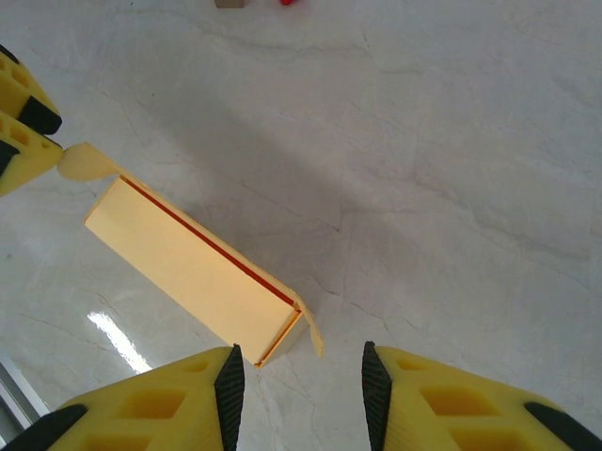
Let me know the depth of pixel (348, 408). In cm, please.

28.6 centimetres

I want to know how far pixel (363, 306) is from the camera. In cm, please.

30.5 centimetres

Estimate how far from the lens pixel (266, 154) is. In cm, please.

34.8 centimetres

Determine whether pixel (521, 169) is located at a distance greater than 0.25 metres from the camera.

yes

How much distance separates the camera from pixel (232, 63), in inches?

14.9 inches

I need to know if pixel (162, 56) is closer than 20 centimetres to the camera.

no

